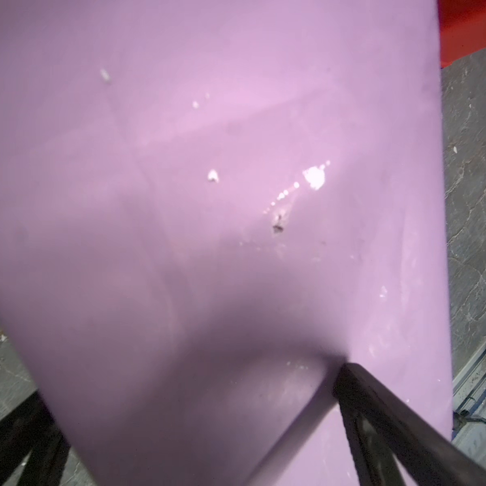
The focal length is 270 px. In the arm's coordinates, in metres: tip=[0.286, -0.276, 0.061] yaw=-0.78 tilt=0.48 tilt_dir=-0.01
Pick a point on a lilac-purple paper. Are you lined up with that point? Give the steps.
Lilac-purple paper: pixel (133, 88)
Spot straight below the gripper: (207, 387)
Error right in the image ≈ -0.025 m
Error up in the image ≈ 0.078 m
Image right, in the arm's axes = (cos(yaw), sin(yaw)) = (cos(-0.78), sin(-0.78)) = (0.711, -0.703)
Image up, in the arm's axes = (-sin(yaw), cos(yaw)) = (0.703, 0.711)
Move = error right × image right + error up × image up = -0.025 × (0.711, -0.703) + 0.078 × (0.703, 0.711) = (0.037, 0.073) m
New position = tip + move = (0.286, -0.276) + (0.037, 0.073) = (0.323, -0.203) m
Distance to move = √(0.037² + 0.073²) = 0.082 m
Lined up (within 0.02 m)? 0.082 ≥ 0.02, so no
